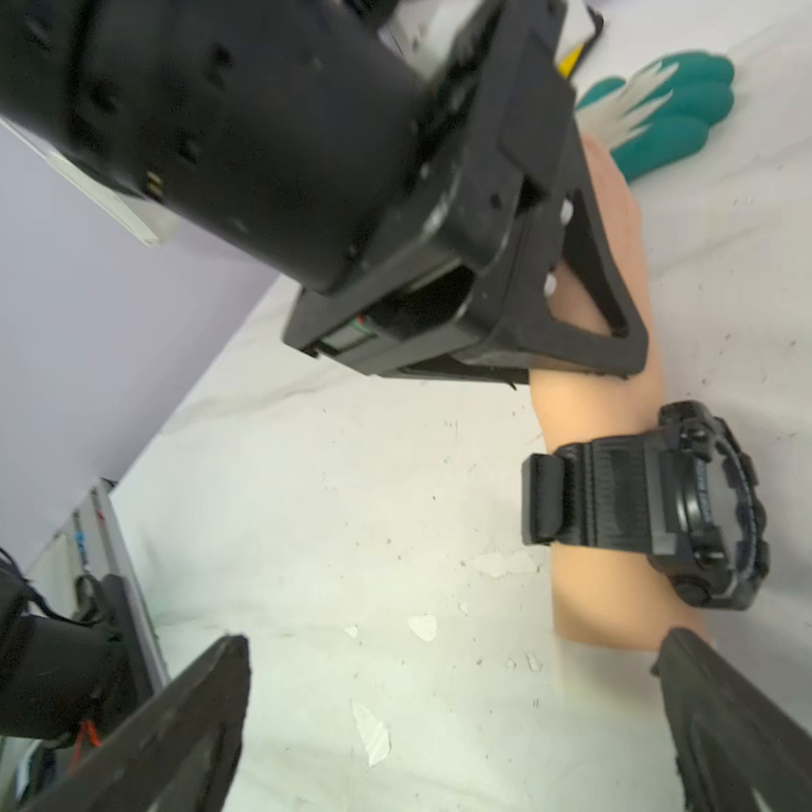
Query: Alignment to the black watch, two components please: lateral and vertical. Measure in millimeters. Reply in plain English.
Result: To center the black watch on the tool axis, the gripper moves 56 mm to the right and 11 mm up.
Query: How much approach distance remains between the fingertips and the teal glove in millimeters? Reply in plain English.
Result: The remaining forward travel before the fingers are even with the teal glove is 277 mm.
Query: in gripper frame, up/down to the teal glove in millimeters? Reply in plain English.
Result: On the wrist cam picture, the teal glove is away from where the fingers aim, vertically, by 108 mm up.
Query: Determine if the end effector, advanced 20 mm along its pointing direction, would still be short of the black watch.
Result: Yep.
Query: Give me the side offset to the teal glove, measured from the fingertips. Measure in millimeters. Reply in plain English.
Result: The left-right offset of the teal glove with respect to the end effector is 130 mm to the right.
